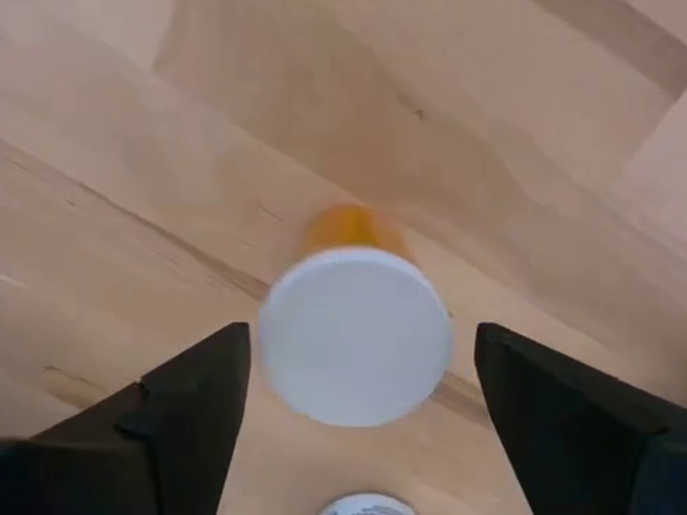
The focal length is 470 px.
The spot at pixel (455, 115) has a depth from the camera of 6.1 in.
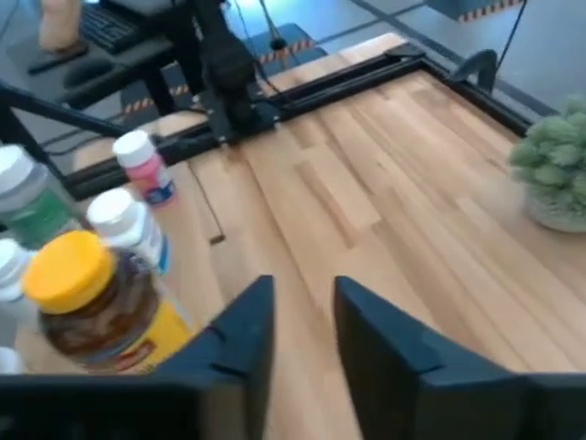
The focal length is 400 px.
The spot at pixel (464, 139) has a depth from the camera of 25.1 in.
